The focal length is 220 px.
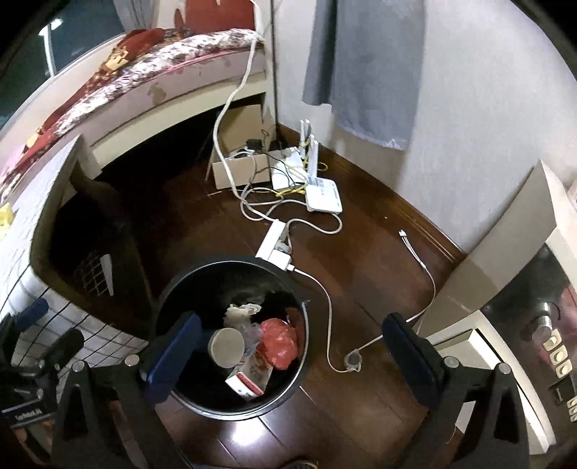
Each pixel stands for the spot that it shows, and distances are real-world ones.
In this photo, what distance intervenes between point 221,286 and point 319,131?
2.205ft

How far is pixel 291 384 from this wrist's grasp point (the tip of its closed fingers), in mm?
156

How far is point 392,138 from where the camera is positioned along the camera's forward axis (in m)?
0.36

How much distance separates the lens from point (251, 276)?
0.36 m

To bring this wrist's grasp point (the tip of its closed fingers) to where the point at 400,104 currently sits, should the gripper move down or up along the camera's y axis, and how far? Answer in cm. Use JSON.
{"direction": "up", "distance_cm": 29.9}

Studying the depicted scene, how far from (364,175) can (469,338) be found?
62.0cm

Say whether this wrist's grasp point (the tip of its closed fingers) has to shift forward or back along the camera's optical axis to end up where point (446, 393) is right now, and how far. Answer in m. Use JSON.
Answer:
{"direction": "back", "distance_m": 0.083}

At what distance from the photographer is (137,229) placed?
68.3cm

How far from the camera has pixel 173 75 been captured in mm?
468

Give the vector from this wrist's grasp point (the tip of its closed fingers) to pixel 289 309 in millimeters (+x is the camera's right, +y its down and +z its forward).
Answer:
(-3, 65, 234)

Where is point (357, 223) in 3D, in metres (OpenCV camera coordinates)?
(0.210, -0.078, 0.669)

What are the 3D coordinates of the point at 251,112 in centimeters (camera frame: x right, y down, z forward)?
(-16.0, -56.2, 77.8)

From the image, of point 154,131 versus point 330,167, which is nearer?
point 154,131

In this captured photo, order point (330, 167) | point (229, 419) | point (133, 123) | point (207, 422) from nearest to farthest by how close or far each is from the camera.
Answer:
point (229, 419) → point (207, 422) → point (133, 123) → point (330, 167)

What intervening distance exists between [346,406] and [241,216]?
2.016 ft

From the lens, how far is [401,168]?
0.56m

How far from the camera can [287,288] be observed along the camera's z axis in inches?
11.97

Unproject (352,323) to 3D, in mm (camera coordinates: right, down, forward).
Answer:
(151, 181, 501)

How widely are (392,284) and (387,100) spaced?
1.487ft

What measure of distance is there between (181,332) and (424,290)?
62.5 cm

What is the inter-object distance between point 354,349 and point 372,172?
1.780 feet

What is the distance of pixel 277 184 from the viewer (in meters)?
0.74

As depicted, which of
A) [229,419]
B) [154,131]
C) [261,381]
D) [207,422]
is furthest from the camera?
[154,131]

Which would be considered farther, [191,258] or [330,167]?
[330,167]

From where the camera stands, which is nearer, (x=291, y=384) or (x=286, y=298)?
(x=291, y=384)

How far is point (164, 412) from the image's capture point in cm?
36.9

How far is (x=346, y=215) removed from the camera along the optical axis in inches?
26.98
